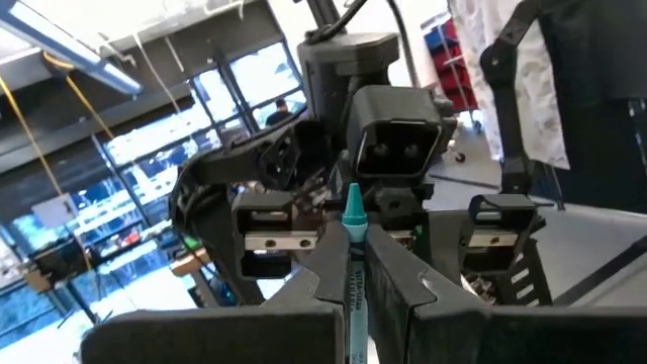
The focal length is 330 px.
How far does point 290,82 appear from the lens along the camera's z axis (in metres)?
3.749

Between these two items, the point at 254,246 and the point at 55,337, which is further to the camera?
the point at 55,337

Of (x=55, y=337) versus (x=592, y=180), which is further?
(x=55, y=337)

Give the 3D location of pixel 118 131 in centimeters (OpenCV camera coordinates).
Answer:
(-222.8, -56.9, 348.1)

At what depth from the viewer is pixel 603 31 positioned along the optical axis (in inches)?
54.61

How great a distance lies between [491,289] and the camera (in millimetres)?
717

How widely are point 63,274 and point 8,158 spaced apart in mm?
1325

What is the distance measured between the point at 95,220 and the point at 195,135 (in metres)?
1.362

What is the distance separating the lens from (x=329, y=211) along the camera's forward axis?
209 mm

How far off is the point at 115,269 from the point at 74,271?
0.350 meters

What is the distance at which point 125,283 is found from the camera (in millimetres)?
3393

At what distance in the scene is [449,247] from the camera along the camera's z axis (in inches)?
7.44

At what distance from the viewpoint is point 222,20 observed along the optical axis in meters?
3.645

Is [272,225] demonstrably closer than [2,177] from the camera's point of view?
Yes

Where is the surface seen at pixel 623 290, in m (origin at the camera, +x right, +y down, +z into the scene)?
(1.281, 0.456, 1.401)

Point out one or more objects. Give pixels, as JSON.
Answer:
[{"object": "teal-blue crayon", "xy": [353, 265]}]

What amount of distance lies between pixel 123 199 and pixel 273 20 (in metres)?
2.592

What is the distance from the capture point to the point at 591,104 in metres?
1.601
